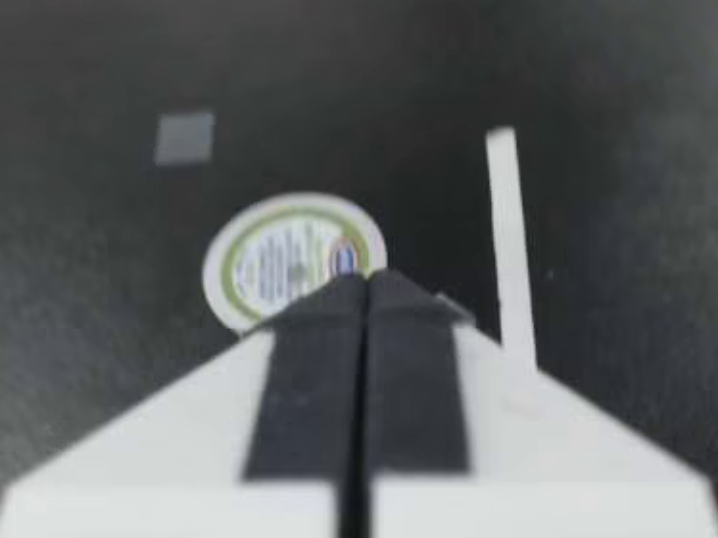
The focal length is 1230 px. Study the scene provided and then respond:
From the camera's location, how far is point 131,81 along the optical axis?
436 millimetres

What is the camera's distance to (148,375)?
360mm

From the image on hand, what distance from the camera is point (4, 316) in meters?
0.380

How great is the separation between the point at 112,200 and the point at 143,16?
89 mm

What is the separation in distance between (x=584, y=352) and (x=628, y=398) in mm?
19

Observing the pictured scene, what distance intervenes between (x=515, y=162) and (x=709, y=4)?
96mm

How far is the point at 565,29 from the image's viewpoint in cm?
42.7

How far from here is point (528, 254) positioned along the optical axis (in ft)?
1.215

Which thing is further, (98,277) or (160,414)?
(98,277)

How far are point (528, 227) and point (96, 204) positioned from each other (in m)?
0.141

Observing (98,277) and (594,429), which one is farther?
(98,277)

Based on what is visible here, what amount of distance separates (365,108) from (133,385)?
0.411 ft

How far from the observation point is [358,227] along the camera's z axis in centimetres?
33.3

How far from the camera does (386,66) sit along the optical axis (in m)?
0.426

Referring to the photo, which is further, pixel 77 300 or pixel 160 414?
pixel 77 300

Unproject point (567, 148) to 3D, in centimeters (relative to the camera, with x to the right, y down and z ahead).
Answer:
(6.7, -3.8, 39.4)

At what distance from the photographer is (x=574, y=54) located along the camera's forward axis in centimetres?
41.8

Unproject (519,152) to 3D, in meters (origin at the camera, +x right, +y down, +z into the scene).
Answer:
(0.051, -0.037, 0.395)

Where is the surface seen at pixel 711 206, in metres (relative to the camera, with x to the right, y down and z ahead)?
(0.107, -0.019, 0.373)

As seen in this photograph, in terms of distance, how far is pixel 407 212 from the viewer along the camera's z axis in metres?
0.385

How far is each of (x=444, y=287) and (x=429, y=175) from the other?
0.044 meters
